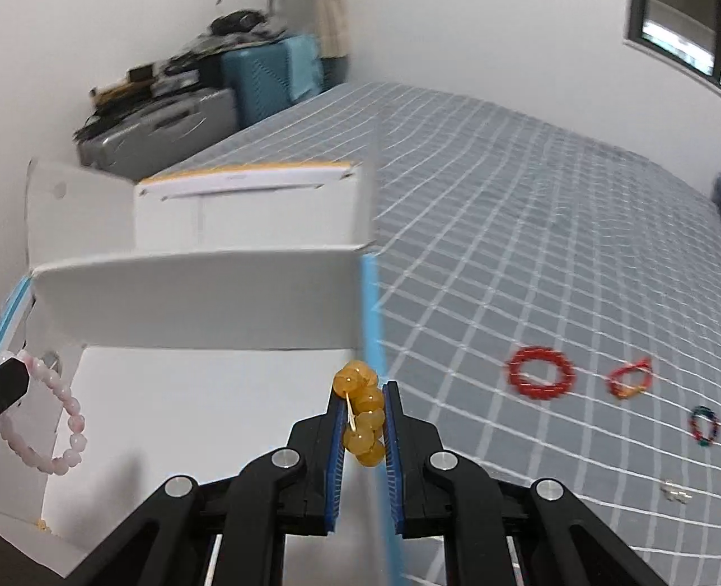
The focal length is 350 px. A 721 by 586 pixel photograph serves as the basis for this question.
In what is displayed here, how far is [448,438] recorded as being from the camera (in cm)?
26.4

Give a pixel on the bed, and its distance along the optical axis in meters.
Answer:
[527, 195], 0.632 meters

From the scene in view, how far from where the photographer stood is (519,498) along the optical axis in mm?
63

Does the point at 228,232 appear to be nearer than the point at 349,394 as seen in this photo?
No

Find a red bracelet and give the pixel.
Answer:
(539, 373)

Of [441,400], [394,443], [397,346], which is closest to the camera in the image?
[394,443]

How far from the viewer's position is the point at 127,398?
0.891 ft

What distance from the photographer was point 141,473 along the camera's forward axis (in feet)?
0.735

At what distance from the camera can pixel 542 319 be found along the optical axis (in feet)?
1.226

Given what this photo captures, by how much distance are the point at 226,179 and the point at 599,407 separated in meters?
0.538

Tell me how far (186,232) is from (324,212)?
0.202 metres

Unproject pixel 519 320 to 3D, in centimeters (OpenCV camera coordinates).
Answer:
(18.5, 3.1, 37.1)

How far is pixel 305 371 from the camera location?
0.305 meters

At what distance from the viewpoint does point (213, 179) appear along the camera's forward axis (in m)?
0.440

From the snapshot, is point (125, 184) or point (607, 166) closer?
point (125, 184)

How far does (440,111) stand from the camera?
36.20 inches

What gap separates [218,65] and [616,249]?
1148 mm

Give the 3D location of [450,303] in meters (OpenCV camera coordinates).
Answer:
(0.103, 0.012, 0.386)

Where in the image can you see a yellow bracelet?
[362, 414]

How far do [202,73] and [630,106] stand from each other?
1.321 m
